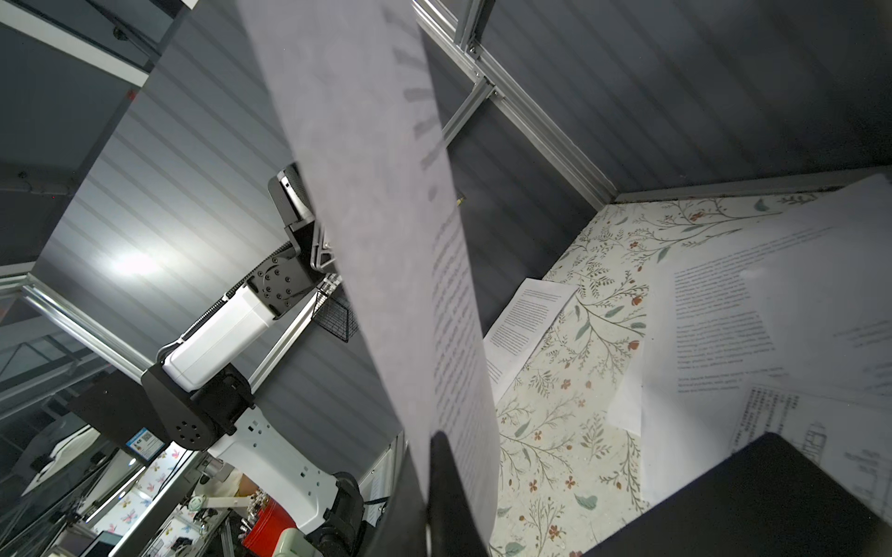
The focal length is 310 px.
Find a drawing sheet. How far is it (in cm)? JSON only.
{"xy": [711, 346], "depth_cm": 32.1}
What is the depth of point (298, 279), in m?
0.35
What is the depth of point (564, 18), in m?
0.46
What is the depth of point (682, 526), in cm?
25.0
